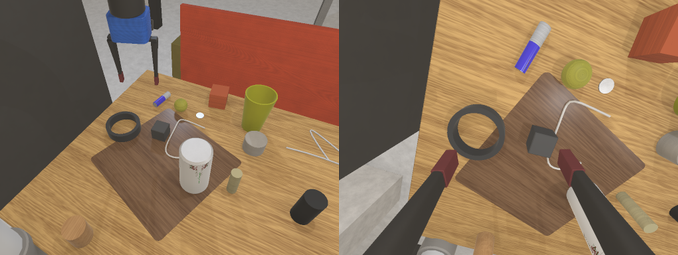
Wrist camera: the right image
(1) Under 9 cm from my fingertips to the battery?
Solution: no
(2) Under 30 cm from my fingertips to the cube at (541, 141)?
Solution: yes
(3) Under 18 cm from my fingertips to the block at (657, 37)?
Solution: no
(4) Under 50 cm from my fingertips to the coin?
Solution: yes
